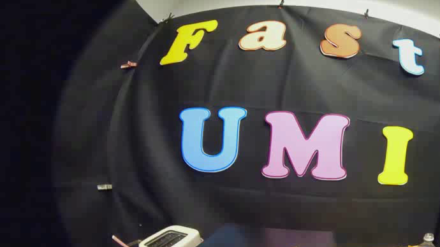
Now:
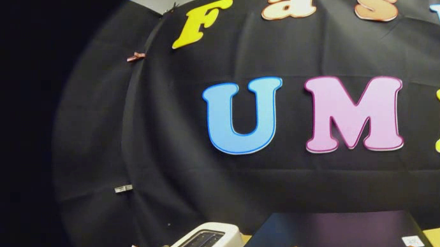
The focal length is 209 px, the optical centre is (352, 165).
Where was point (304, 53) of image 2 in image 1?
[268, 87]
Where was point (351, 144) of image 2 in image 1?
[300, 173]
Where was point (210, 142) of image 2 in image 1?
[182, 158]
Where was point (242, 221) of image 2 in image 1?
[201, 227]
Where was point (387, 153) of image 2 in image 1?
[331, 182]
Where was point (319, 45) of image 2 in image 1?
[282, 80]
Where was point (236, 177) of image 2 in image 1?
[201, 190]
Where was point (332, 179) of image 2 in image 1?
[280, 201]
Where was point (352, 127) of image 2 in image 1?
[302, 158]
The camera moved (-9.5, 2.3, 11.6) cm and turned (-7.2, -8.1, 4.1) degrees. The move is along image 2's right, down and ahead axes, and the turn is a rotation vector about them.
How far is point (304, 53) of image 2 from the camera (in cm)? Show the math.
Same point in image 1: (268, 87)
Lens distortion: too large to triangulate
Estimated depth ≈ 67.1 cm
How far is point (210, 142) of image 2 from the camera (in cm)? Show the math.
Same point in image 1: (182, 158)
Lens distortion: too large to triangulate
Estimated depth ≈ 65.6 cm
